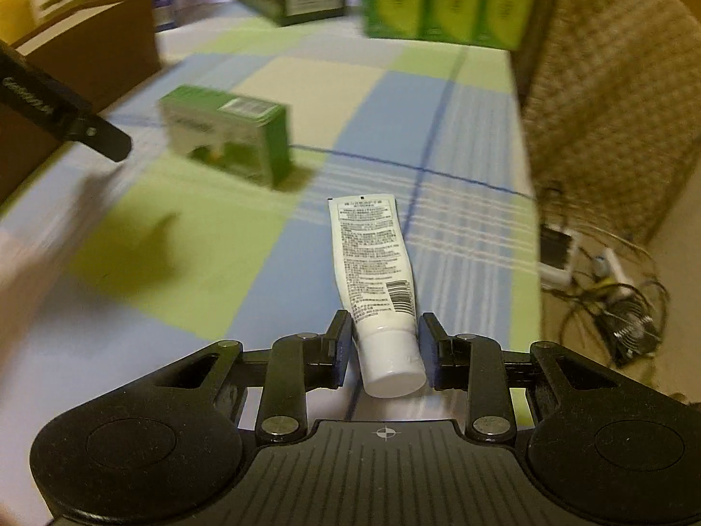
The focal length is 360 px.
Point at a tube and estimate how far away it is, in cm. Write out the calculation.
Pixel: (374, 276)
Edge pixels: (341, 301), (414, 290)
Span in the image = sqrt((414 - 341)^2 + (301 - 290)^2) = 74 px
True span: about 3.1 cm
Depth = focal length * true span / span in the image = 360 * 3.1 / 74 = 15.1 cm
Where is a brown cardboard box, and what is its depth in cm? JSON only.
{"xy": [108, 54], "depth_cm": 29.4}
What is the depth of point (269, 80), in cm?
36.3
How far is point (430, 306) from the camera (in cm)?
20.3
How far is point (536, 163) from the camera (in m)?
0.640
